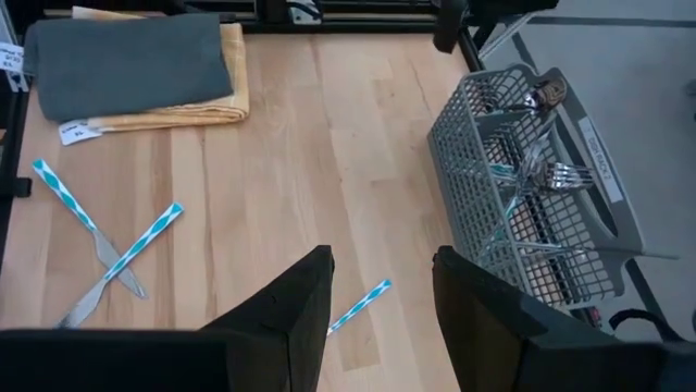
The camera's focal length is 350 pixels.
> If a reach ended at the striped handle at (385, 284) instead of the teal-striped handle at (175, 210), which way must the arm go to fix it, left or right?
left
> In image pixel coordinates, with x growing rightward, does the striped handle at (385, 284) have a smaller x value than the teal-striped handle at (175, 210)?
no
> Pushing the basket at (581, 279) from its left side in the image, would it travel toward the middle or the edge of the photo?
the edge
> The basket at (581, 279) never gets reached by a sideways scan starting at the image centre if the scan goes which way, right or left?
left
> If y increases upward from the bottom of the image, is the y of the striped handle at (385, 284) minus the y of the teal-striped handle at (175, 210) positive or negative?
negative
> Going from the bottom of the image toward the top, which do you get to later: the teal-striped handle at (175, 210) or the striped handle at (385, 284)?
the teal-striped handle
